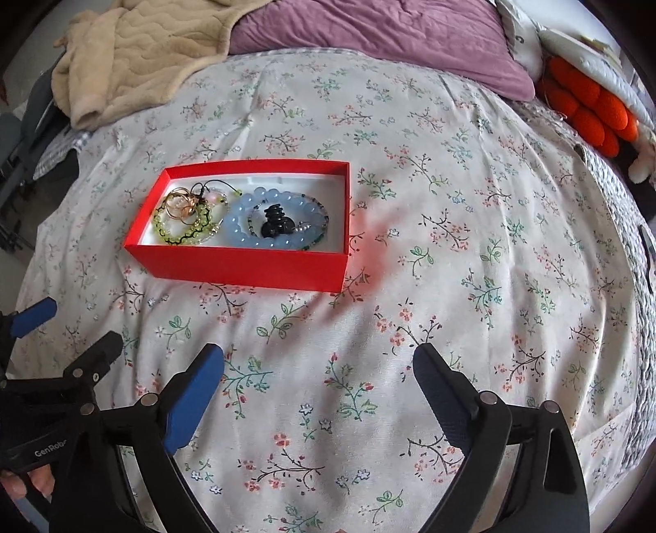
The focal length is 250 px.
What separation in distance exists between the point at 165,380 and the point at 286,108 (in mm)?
369

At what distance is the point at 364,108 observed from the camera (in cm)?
30.4

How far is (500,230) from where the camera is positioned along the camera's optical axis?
0.22 meters

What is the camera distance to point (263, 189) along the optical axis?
19.5cm

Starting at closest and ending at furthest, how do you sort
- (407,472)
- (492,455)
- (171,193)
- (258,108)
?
(492,455)
(407,472)
(171,193)
(258,108)

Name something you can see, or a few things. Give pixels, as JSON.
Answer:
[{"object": "pale blue bead bracelet", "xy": [242, 233]}, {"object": "green beaded bracelet", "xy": [180, 235]}]

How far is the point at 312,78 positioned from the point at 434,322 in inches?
15.31

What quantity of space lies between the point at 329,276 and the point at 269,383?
9.1cm

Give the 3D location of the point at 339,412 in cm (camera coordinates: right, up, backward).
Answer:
(1.3, -9.6, -16.1)

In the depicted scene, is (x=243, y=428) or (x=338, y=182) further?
(x=338, y=182)

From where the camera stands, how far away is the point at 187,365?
6.87 inches

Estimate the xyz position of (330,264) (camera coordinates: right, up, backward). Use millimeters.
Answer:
(6, 8, -165)

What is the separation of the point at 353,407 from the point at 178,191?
23.8 centimetres

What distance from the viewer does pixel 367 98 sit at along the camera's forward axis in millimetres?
307

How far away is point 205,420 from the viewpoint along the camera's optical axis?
154 mm

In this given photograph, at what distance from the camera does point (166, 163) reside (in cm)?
27.5

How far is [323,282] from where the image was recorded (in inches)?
7.46
